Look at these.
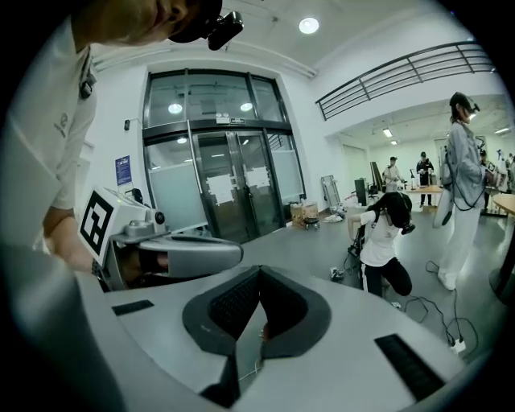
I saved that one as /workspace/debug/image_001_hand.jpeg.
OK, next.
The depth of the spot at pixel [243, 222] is two hundred sixty-two centimetres.
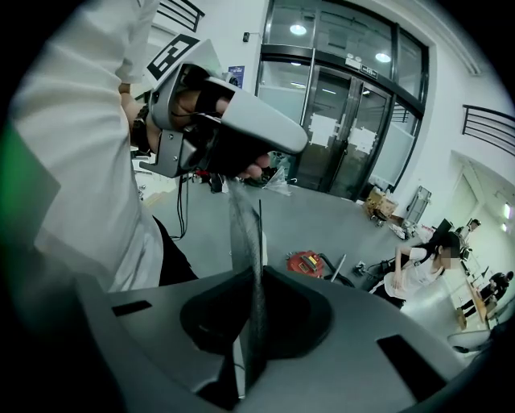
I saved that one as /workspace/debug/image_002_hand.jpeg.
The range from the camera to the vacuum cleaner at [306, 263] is seventy-one centimetres.
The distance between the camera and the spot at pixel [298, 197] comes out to two hundred thirty-one centimetres.
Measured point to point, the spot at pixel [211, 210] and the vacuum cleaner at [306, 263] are one hundred forty-six centimetres apart.
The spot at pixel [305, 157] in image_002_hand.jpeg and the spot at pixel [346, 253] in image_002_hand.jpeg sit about one hundred ninety centimetres from each other.
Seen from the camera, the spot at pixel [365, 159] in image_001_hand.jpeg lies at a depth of five hundred twenty-nine centimetres.
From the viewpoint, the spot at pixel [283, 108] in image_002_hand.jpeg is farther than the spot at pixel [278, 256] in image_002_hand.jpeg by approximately sixty-four centimetres.
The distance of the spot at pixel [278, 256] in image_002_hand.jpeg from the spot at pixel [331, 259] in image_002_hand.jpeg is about sixty-five centimetres.
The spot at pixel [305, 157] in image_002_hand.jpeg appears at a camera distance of two hundred thirty-one centimetres.
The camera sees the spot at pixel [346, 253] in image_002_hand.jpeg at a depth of one hundred thirty-two centimetres.
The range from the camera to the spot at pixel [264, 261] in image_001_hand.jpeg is one hundred eighty-one centimetres.
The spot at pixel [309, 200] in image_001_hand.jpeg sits three hundred centimetres from the camera.
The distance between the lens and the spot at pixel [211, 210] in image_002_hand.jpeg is one hundred seventy-three centimetres.
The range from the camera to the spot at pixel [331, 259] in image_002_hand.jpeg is one hundred twenty-five centimetres.
